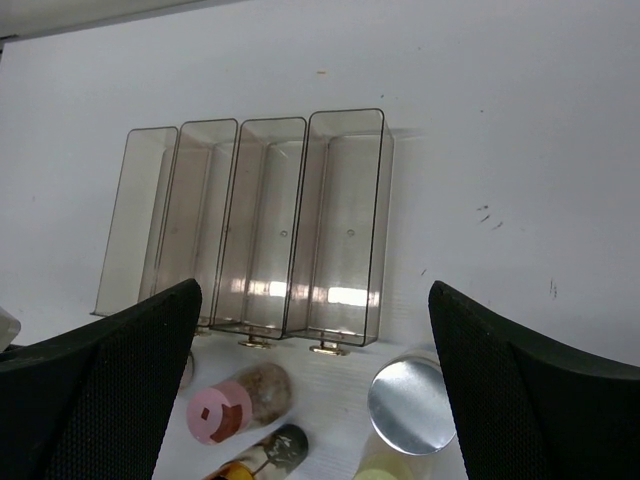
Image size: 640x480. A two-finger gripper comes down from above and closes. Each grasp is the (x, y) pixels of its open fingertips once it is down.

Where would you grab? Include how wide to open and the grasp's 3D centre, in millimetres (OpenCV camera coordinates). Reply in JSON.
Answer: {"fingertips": [[291, 188], [330, 197]], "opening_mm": 47, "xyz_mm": [-20, -48, 423]}

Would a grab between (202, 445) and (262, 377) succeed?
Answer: Yes

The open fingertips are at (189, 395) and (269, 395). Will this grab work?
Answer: Yes

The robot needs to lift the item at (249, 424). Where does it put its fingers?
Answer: [[204, 448], [245, 362]]

